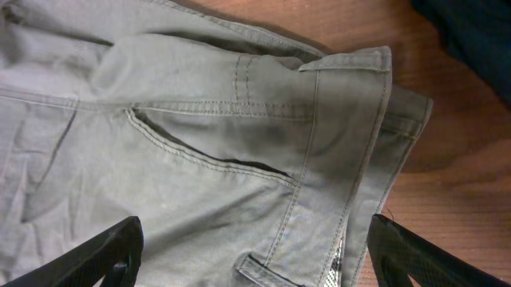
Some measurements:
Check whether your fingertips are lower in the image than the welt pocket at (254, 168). Yes.
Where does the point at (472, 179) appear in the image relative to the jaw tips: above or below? Above.
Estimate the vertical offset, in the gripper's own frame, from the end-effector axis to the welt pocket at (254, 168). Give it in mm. Down by 42 millimeters.
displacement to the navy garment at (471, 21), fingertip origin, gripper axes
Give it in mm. Right by 135 millimeters, up by 73 millimeters, forward by 105 millimeters.
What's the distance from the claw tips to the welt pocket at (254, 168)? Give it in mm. 129 millimeters.
